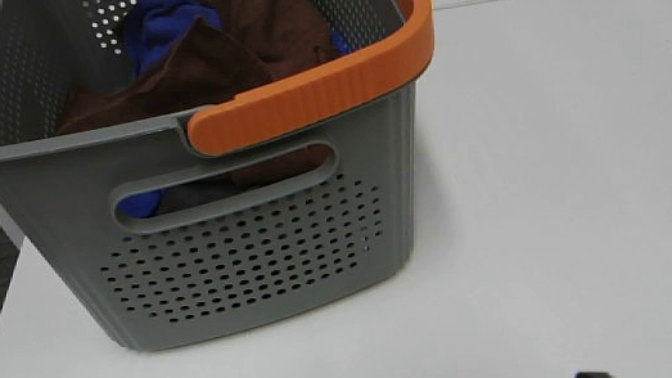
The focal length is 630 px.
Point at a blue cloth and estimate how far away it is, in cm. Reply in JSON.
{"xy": [161, 17], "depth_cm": 59.7}
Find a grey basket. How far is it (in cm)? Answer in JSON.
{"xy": [249, 260], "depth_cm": 38.5}
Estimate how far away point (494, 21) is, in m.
0.670
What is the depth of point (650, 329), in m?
0.408
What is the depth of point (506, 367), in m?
0.403
